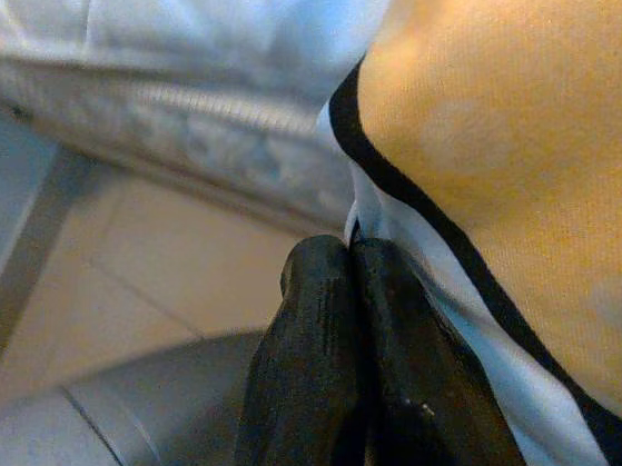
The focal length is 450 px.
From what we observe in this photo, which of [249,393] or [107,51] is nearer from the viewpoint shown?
[249,393]

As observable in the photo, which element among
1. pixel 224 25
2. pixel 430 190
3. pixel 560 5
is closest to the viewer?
pixel 560 5

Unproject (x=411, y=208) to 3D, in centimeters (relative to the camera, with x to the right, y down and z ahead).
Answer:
(1.9, -0.5, 8.4)

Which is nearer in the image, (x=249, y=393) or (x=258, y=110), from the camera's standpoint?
(x=249, y=393)

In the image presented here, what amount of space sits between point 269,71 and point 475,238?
0.413 ft

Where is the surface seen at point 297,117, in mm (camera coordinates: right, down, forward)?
(-6, -51, 196)

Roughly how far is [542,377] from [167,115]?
268 millimetres

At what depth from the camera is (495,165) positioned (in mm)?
67

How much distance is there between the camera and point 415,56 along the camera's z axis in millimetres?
66

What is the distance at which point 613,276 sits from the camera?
0.209ft

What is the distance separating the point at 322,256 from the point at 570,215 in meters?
0.039

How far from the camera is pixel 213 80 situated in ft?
0.704

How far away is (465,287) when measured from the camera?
85 mm

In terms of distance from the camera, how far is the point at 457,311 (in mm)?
91

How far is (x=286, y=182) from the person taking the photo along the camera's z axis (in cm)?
30.4

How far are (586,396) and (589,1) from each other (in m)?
0.066

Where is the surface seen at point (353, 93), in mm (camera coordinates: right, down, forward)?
(7, -24, 77)

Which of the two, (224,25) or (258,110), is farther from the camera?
(258,110)

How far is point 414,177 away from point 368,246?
15mm

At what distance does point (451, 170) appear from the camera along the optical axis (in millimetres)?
71

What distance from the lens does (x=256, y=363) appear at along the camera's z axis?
0.067 m

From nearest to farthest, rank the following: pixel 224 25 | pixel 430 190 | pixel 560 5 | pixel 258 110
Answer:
pixel 560 5
pixel 430 190
pixel 224 25
pixel 258 110
